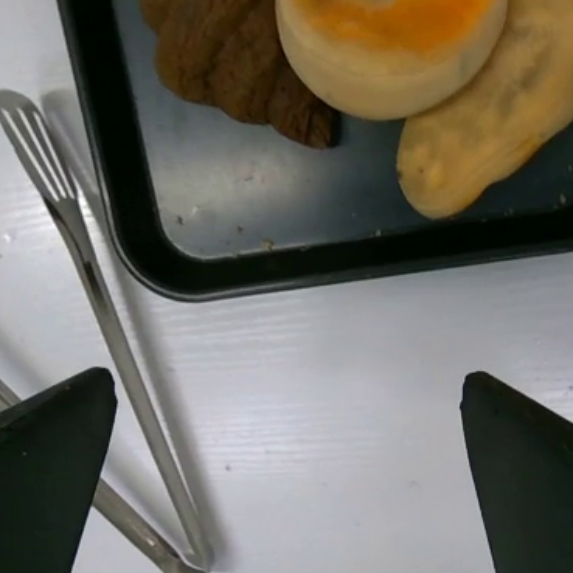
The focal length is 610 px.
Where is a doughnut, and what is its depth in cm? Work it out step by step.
Pixel: (392, 0)
Opposite edges: (278, 29), (502, 29)
Size in pixels = 502 − 278 = 224 px
True size ≈ 7.8 cm
Distance from the camera = focal length × true size / size in pixels = 610 × 7.8 / 224 = 21.2 cm
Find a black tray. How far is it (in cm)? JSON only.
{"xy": [264, 194], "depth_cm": 29.1}
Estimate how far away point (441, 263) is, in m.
0.267
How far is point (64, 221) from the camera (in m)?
0.305
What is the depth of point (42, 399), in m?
0.119
